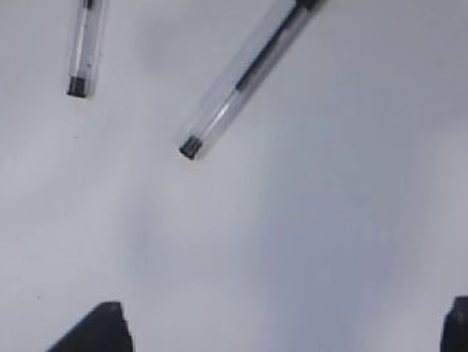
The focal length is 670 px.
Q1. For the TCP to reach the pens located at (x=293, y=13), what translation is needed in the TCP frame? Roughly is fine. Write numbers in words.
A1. right by nine millimetres, up by eighteen millimetres, forward by one hundred ninety-six millimetres

